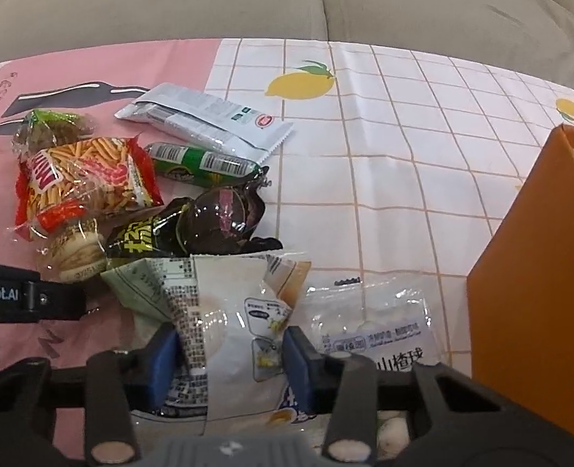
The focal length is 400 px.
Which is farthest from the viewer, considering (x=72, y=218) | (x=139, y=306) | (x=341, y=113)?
(x=341, y=113)

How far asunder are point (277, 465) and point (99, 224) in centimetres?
19.2

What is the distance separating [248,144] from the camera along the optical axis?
0.282 metres

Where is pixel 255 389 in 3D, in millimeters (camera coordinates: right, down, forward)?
(-10, 53, 129)

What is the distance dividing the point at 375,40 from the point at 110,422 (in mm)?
494

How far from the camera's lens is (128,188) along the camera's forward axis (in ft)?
0.731

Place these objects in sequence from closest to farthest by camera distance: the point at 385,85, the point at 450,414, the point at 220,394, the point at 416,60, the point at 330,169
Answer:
the point at 450,414
the point at 220,394
the point at 330,169
the point at 385,85
the point at 416,60

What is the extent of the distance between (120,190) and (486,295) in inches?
8.38

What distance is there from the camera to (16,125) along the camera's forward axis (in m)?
0.308

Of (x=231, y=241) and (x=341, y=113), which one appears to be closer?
(x=231, y=241)

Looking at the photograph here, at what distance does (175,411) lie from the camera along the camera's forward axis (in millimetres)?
120

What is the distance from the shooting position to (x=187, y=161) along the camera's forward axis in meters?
0.250

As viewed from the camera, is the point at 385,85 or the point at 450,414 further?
the point at 385,85

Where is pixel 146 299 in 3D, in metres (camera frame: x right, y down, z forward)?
(-0.054, 0.026, 0.148)

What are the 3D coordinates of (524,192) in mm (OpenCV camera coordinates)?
(113, -20, 166)

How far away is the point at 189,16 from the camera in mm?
465

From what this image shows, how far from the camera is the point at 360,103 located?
337mm

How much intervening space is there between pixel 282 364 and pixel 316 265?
0.334 ft

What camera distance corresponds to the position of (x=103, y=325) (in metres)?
0.196

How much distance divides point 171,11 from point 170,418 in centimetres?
52.2

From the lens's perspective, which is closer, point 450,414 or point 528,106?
point 450,414

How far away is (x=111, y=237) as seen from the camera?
203 mm

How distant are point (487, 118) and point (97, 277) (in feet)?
1.169
